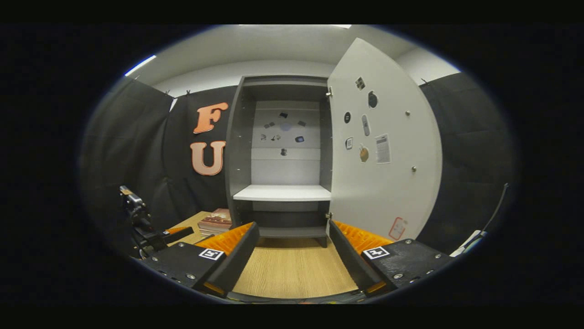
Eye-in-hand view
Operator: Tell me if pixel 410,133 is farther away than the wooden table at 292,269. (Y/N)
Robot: N
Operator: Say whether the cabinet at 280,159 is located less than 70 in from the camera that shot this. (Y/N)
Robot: Y
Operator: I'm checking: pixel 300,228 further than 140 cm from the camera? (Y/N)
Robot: N
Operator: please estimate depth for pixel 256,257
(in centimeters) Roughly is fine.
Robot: 47 cm
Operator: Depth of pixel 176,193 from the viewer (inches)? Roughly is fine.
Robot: 34 in
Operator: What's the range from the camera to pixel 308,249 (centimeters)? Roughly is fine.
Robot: 55 cm
